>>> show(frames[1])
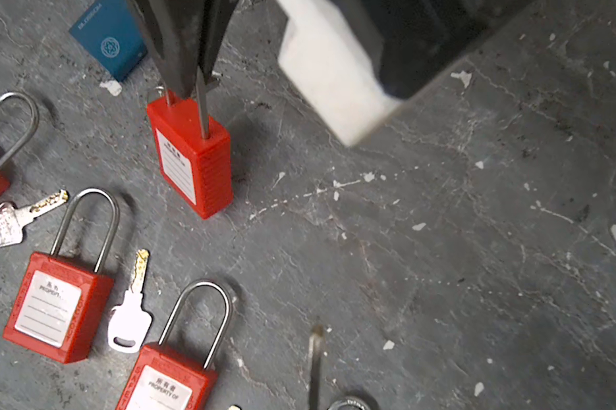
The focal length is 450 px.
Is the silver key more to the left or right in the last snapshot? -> left
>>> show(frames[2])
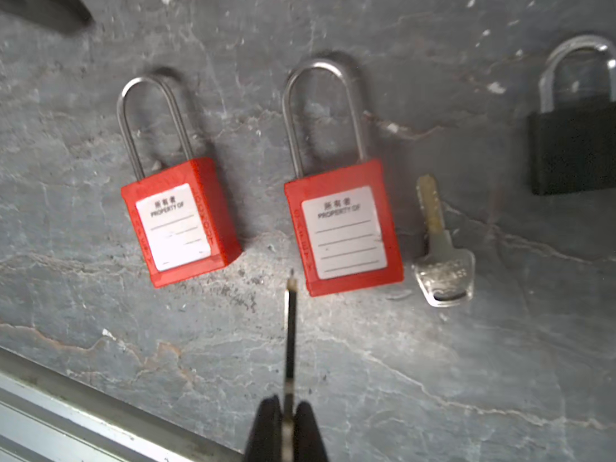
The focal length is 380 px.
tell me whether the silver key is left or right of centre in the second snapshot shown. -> right
